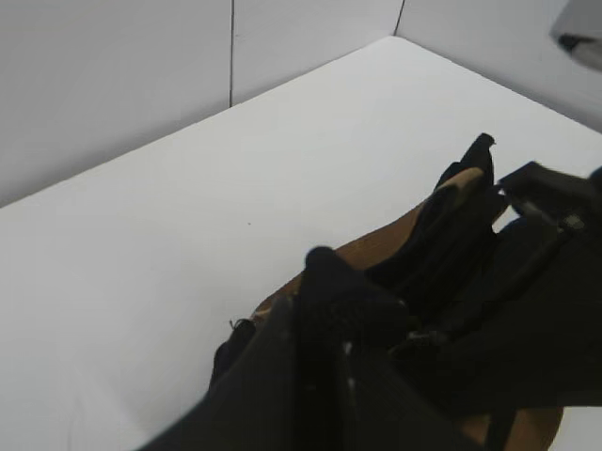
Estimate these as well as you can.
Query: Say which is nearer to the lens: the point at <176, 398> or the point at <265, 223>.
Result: Should be the point at <176, 398>.
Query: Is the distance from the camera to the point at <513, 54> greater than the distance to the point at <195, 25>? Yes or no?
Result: Yes.
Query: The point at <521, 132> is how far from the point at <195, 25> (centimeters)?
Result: About 50.9 cm.
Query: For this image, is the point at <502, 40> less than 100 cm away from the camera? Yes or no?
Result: Yes.
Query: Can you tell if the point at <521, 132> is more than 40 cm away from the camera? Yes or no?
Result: Yes.
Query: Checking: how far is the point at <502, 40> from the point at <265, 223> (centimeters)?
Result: It comes to 58.0 cm.
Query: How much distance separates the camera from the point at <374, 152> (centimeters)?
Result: 63.0 cm, roughly.
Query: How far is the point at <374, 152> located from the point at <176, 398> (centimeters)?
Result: About 40.4 cm apart.
